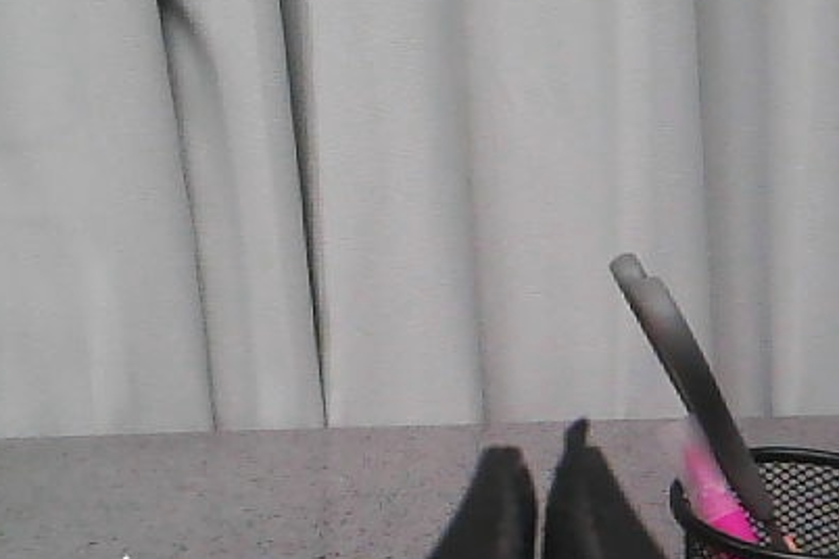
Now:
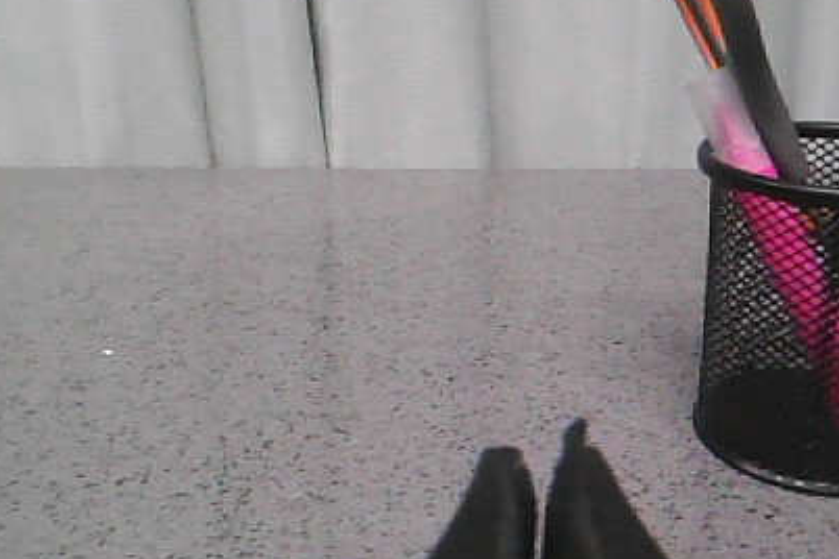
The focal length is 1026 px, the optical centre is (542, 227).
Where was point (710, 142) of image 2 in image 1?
[681, 483]
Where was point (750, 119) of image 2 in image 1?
[716, 464]
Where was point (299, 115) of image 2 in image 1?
[299, 378]
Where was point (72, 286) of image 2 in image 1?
out of view
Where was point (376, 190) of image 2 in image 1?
[372, 455]
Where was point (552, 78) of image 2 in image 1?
[539, 333]
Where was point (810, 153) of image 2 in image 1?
[777, 477]
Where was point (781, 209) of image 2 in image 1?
out of view
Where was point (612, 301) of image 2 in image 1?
out of view
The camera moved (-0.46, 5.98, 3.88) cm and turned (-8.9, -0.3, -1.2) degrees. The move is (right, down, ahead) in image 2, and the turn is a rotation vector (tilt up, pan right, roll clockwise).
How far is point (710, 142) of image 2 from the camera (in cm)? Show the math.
Match in image 1: (681, 483)
Lens distortion: small
Without the rotation = (681, 483) rotated by (8.9, 0.3, 1.2) degrees = (679, 322)
Shift in y = 322 − 142 = 180 px
Pixels from centre = 322 − 227 = 95 px
Depth = (focal length × move down − pixels from centre × move ahead) ÷ shift = (1026 × 5.98 − 95 × 3.88) ÷ 180 = (6135.48 − 368.6) ÷ 180 = 5766.88 ÷ 180 = 32.0 cm
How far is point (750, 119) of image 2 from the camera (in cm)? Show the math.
Match in image 1: (716, 464)
Lens distortion: small
Without the rotation = (716, 464) rotated by (8.9, 0.3, 1.2) degrees = (714, 304)
Shift in y = 304 − 119 = 185 px
Pixels from centre = 304 − 227 = 77 px
Depth = (focal length × move down − pixels from centre × move ahead) ÷ shift = (1026 × 5.98 − 77 × 3.88) ÷ 185 = (6135.48 − 298.76) ÷ 185 = 5836.72 ÷ 185 = 31.5 cm
